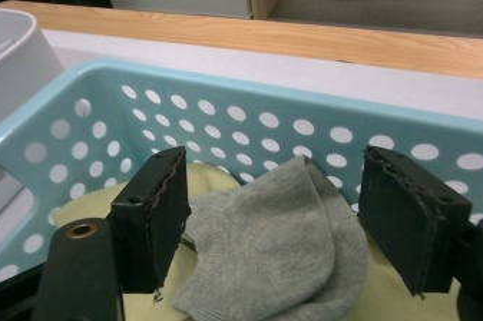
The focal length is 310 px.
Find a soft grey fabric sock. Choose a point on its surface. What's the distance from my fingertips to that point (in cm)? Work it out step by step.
Where the fingertips would meet: at (273, 167), depth ≈ 11.2 cm
Soft grey fabric sock: at (258, 231), depth ≈ 14.3 cm
Forward = object depth - fingertip depth = 14.3 - 11.2 = 3.1 cm
Right of the fingertips ≈ -0.4 cm
Down from the fingertips ≈ 3.1 cm
Straight-line distance = sqrt(forward^2 + right^2 + down^2) = sqrt(3.1^2 + (-0.4)^2 + 3.1^2) = 4.4 cm
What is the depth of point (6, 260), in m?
0.13
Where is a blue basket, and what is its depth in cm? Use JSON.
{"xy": [119, 109], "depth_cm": 16.7}
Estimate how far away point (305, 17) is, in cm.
148.0
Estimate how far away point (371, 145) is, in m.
0.12
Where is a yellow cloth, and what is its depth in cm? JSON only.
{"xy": [387, 303], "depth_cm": 13.0}
